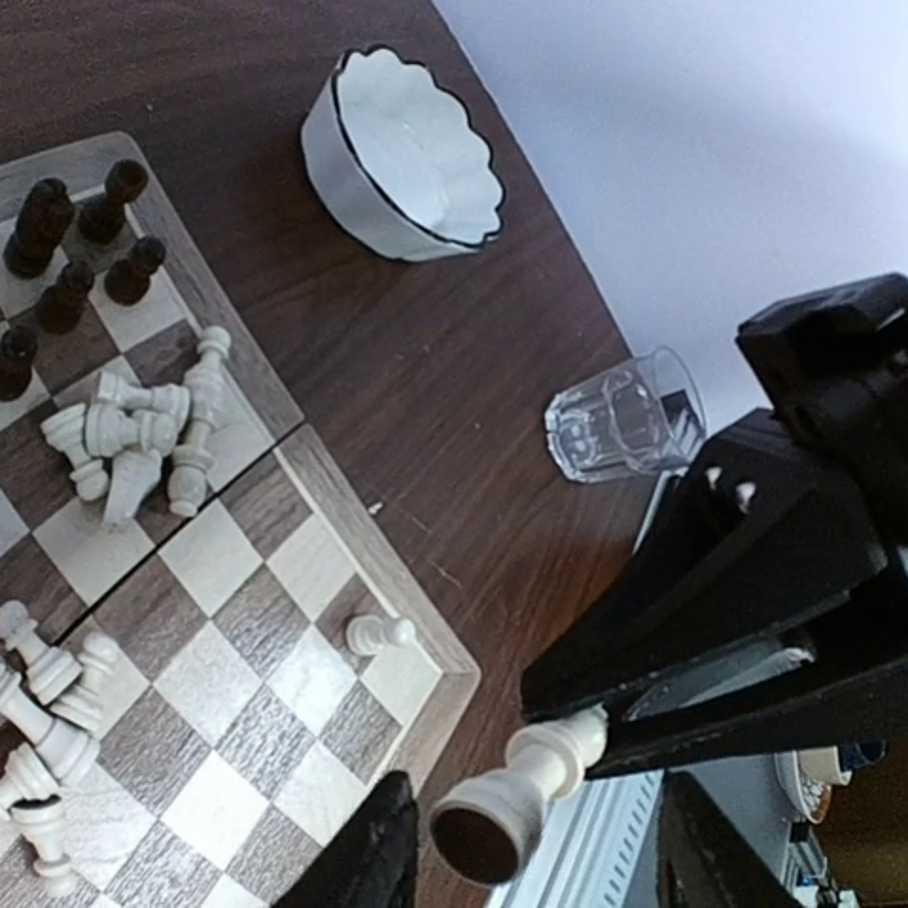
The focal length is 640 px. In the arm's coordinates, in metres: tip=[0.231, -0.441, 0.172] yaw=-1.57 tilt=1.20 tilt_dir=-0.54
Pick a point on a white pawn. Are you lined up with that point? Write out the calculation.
White pawn: at (52, 670)
Where the gripper would land, going straight down: (540, 803)
Error right in the picture ~ -0.053 m
Error up in the picture ~ 0.018 m
Picture right, in the arm's axes = (cos(yaw), sin(yaw)) = (cos(-1.57), sin(-1.57)) = (0.001, -1.000)
Picture up, in the arm's axes = (-sin(yaw), cos(yaw)) = (1.000, 0.001)
Move = error right * picture right + error up * picture up = -0.053 * (0.001, -1.000) + 0.018 * (1.000, 0.001) = (0.018, 0.053) m
New position = tip + move = (0.231, -0.441) + (0.018, 0.053) = (0.249, -0.388) m
Distance to move = sqrt(0.018**2 + 0.053**2) = 0.056 m
Lined up (within 0.02 m)? 0.056 >= 0.02, so no
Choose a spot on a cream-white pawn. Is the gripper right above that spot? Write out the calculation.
Cream-white pawn: at (488, 821)
Where the gripper would land, going straight down: (540, 803)
Error right in the picture ~ -0.009 m
Error up in the picture ~ -0.003 m
Picture right, in the arm's axes = (cos(yaw), sin(yaw)) = (cos(-1.57), sin(-1.57)) = (0.001, -1.000)
Picture up, in the arm's axes = (-sin(yaw), cos(yaw)) = (1.000, 0.001)
Move = error right * picture right + error up * picture up = -0.009 * (0.001, -1.000) + (-0.003) * (1.000, 0.001) = (-0.003, 0.009) m
New position = tip + move = (0.231, -0.441) + (-0.003, 0.009) = (0.228, -0.432) m
Distance to move = sqrt((-0.003)**2 + 0.009**2) = 0.009 m
Lined up (within 0.02 m)? 0.009 < 0.02, so yes
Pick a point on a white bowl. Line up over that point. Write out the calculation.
White bowl: at (396, 159)
Where the gripper would land, going straight down: (540, 803)
Error right in the picture ~ 0.035 m (measured parallel to the ground, though from here the point appears left of the landing spot)
Error up in the picture ~ 0.343 m
Picture right, in the arm's axes = (cos(yaw), sin(yaw)) = (cos(-1.57), sin(-1.57)) = (0.001, -1.000)
Picture up, in the arm's axes = (-sin(yaw), cos(yaw)) = (1.000, 0.001)
Move = error right * picture right + error up * picture up = 0.035 * (0.001, -1.000) + 0.343 * (1.000, 0.001) = (0.343, -0.035) m
New position = tip + move = (0.231, -0.441) + (0.343, -0.035) = (0.574, -0.476) m
Distance to move = sqrt(0.343**2 + (-0.035)**2) = 0.345 m
Lined up before moving (within 0.02 m)? 0.345 >= 0.02, so no
